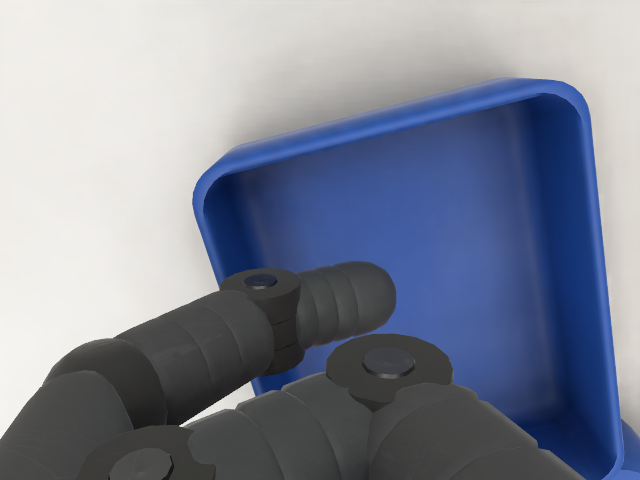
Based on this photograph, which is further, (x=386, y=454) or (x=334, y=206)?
(x=334, y=206)

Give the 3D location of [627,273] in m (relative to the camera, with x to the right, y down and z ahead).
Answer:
(0.093, 0.010, 0.164)

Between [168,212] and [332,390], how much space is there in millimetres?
105

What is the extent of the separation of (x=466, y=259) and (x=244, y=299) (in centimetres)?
8.4

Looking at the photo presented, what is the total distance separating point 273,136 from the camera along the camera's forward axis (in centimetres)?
14.6

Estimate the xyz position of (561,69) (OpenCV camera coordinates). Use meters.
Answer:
(0.065, -0.046, 0.147)

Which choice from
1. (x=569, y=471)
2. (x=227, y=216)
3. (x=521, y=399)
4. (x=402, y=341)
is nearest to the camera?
(x=569, y=471)

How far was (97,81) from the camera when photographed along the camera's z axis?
14.8cm

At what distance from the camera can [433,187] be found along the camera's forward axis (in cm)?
15.4

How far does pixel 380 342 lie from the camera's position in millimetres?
80

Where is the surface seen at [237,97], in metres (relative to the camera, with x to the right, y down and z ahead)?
(-0.023, -0.039, 0.149)

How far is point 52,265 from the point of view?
6.50 inches

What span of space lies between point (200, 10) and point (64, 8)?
3.6cm

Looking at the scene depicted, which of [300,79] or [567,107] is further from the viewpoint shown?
[300,79]

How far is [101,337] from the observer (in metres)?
0.172

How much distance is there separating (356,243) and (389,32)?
59 millimetres

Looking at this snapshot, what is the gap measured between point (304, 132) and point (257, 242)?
0.126 ft

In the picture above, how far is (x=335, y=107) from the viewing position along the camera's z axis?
0.492 feet

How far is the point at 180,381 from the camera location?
0.083 m

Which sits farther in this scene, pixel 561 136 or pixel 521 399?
pixel 521 399

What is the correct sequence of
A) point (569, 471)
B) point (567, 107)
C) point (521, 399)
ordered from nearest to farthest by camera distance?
point (569, 471) < point (567, 107) < point (521, 399)

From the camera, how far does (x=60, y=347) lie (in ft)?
0.570

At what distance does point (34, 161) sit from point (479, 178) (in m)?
0.127
